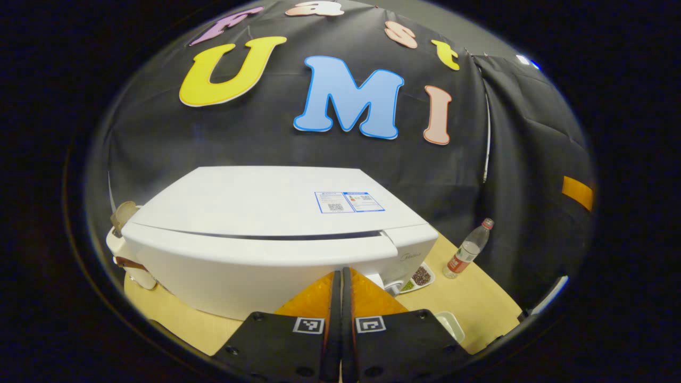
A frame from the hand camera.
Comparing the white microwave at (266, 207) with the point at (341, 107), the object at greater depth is the point at (341, 107).
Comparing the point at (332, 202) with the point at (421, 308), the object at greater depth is the point at (421, 308).
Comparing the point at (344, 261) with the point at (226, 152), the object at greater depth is the point at (226, 152).
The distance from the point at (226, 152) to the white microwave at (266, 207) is 35.8 cm.
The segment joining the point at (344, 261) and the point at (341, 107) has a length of 50.5 cm.
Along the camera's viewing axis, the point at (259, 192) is 24.0 cm out.
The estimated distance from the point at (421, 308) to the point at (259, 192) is 46.6 cm.
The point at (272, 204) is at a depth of 21.3 cm.
